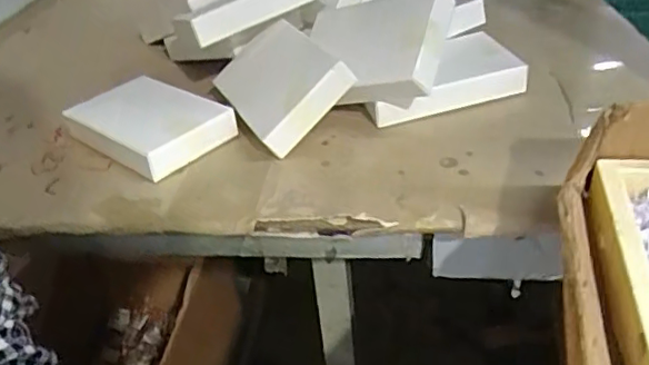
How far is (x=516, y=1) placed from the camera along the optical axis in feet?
1.981

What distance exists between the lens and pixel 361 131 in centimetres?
42.8

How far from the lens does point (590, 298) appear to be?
24.8cm

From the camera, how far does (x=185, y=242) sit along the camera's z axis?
1.195 feet

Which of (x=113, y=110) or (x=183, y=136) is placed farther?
(x=113, y=110)

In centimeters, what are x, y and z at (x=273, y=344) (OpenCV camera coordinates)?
(-8.0, 25.7, 99.3)

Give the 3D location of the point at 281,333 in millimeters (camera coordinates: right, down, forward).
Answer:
(-67, 236, 981)

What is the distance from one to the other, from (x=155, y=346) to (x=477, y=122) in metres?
0.862

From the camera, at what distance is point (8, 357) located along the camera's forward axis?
0.986 ft

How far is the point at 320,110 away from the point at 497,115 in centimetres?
12.4

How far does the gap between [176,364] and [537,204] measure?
79.8 centimetres

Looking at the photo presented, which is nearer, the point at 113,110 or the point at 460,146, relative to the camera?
the point at 460,146

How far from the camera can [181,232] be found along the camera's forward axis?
360mm

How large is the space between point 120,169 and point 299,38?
0.517ft

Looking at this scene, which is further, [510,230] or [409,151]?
[409,151]

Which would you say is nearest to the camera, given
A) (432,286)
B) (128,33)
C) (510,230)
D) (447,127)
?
(510,230)

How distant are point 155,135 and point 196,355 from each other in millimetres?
683

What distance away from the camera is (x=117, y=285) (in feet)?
3.826

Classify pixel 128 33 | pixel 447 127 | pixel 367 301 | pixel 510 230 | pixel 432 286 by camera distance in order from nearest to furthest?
pixel 510 230
pixel 447 127
pixel 128 33
pixel 367 301
pixel 432 286

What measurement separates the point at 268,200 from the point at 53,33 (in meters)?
0.433

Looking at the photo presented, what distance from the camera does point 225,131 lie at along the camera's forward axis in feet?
1.412

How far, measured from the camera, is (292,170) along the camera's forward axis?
1.298 ft

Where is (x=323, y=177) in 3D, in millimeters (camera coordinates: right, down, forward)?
(0, -3, 383)
